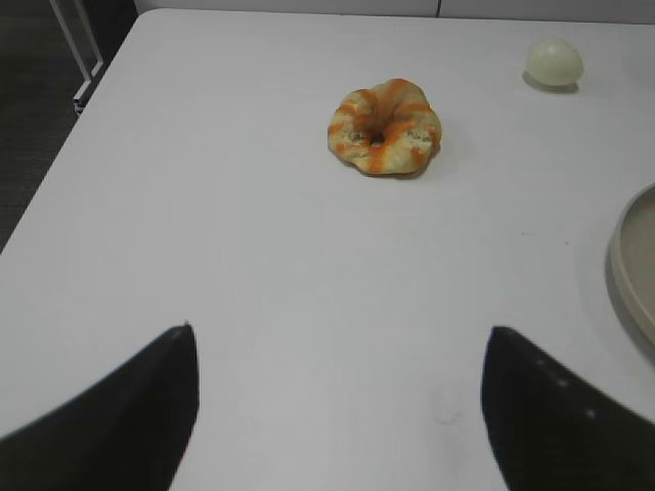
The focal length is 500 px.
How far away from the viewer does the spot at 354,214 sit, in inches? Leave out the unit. 16.0
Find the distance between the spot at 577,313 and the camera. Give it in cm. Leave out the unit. 35.1
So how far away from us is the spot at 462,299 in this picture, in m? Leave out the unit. 0.356
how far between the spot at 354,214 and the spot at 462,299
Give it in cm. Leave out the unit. 10.8
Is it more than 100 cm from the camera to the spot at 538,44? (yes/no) no
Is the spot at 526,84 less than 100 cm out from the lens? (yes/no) yes
